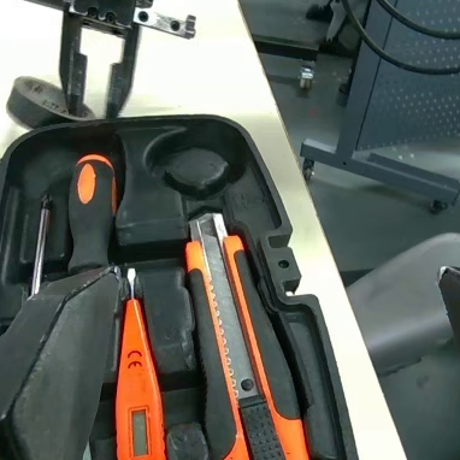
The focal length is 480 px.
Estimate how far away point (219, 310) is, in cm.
21.4
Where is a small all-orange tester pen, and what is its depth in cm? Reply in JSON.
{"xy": [141, 455], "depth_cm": 17.0}
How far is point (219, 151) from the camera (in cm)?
28.8
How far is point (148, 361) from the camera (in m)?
0.194
